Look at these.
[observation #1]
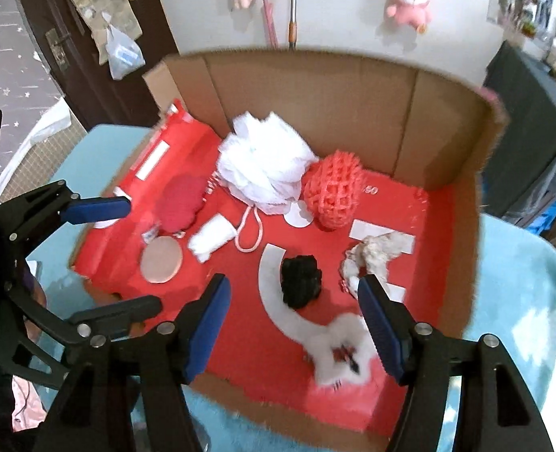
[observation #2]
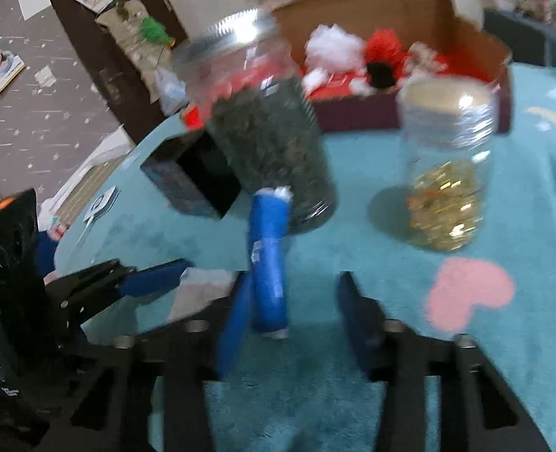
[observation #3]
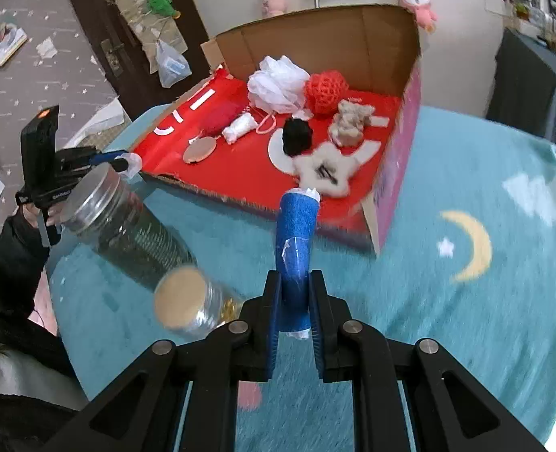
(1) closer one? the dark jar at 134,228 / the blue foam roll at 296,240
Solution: The blue foam roll is nearer the lens.
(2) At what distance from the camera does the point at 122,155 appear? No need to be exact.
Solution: Depth: 11 inches.
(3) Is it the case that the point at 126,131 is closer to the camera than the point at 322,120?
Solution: no
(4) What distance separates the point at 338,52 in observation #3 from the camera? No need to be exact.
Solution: It's about 11 inches away.
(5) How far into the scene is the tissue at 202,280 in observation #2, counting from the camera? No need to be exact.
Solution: Close to 6 inches.
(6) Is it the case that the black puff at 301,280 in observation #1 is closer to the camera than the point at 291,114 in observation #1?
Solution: yes
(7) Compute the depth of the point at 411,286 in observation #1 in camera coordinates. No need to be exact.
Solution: It's about 8 inches away.
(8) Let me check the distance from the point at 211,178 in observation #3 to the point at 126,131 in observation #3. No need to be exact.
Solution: My estimate is 21 inches.
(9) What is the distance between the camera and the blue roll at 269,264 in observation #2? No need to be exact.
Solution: That's 5 inches.
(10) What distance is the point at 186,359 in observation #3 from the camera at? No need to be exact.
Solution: 3 inches from the camera.
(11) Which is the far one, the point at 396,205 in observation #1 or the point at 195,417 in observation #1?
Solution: Farther: the point at 396,205 in observation #1
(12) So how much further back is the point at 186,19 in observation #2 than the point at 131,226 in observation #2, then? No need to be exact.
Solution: Roughly 37 inches.
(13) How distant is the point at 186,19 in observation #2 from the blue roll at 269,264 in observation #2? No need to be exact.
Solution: I get 77 inches.
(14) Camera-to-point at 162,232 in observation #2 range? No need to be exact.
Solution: Around 9 inches.
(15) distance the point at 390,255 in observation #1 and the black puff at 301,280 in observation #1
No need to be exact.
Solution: 3 inches or so.
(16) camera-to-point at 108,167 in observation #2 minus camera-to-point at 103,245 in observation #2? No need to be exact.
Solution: The point at 108,167 in observation #2 is 31 inches farther back.
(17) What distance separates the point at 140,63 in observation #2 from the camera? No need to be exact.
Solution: Around 42 inches.
